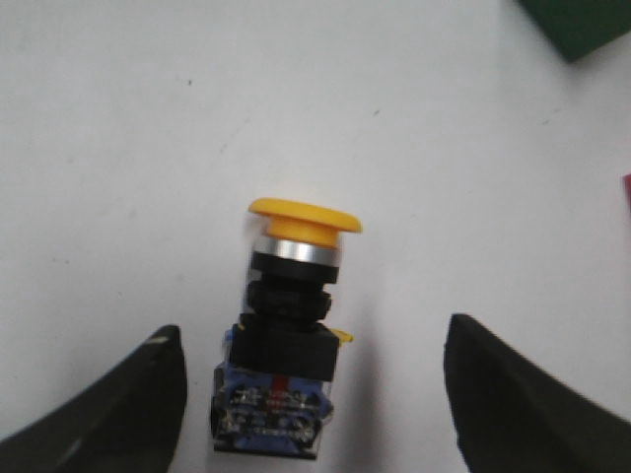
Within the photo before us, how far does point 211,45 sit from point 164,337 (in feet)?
0.37

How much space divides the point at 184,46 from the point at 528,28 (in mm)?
141

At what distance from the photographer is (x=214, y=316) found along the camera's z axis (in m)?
0.17

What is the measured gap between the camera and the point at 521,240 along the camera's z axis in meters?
0.20

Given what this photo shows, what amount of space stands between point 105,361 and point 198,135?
0.08 meters

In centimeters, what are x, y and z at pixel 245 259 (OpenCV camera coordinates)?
(-2.4, 1.2, 17.3)

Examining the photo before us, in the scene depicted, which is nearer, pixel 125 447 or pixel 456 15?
pixel 125 447

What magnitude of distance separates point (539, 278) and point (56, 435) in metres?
0.19

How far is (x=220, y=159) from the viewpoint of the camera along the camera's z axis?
173mm

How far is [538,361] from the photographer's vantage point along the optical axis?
20.2 cm

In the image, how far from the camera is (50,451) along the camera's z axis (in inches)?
2.61

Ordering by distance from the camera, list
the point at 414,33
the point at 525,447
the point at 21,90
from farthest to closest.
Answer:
the point at 414,33 → the point at 21,90 → the point at 525,447

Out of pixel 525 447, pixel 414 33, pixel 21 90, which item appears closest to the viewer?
pixel 525 447

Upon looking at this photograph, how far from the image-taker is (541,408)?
75 millimetres

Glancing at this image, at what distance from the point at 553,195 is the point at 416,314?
0.260 feet

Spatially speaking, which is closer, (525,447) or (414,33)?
(525,447)

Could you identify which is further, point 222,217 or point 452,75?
point 452,75

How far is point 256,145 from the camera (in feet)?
0.58

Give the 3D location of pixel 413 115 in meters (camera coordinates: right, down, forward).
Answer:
(0.040, -0.043, 0.192)

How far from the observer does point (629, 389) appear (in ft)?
0.70

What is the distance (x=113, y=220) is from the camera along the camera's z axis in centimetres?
16.3

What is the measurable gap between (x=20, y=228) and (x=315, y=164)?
0.329 feet

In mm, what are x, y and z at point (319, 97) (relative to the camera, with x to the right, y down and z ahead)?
(3, -48, 183)
